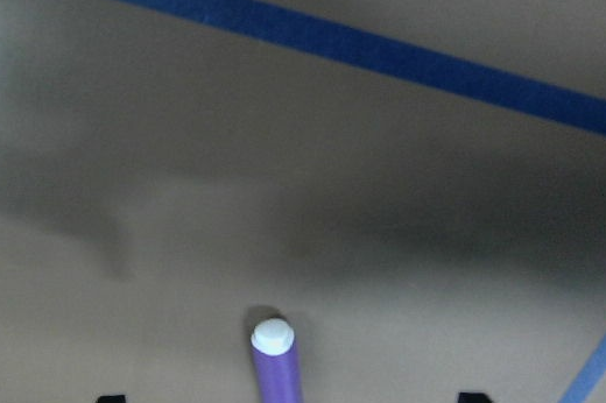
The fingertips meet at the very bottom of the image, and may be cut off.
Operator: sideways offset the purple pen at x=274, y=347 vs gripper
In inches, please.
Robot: left: 0.2
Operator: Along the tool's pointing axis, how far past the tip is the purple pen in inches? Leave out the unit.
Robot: 1.1
